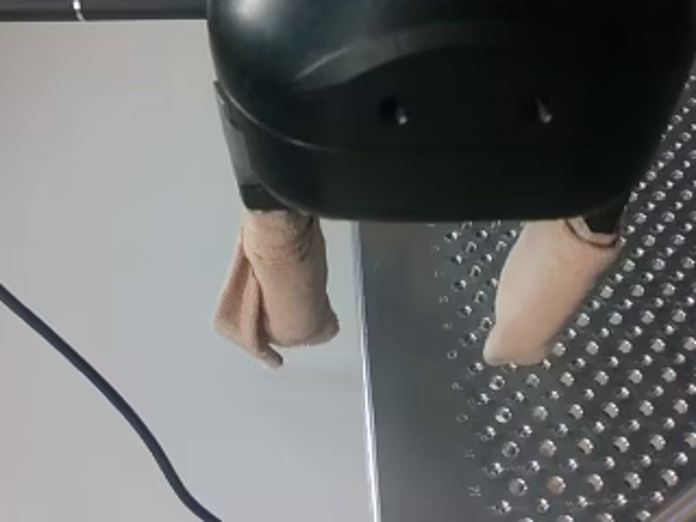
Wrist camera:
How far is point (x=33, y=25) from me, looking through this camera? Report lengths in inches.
25.0 inches
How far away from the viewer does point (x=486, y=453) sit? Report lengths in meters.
0.350 meters
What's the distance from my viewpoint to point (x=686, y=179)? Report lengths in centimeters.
47.5 centimeters
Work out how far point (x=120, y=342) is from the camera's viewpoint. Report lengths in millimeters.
405 millimeters
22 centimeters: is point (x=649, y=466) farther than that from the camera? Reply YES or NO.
YES
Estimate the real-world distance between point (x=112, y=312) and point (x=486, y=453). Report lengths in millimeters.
243 millimeters
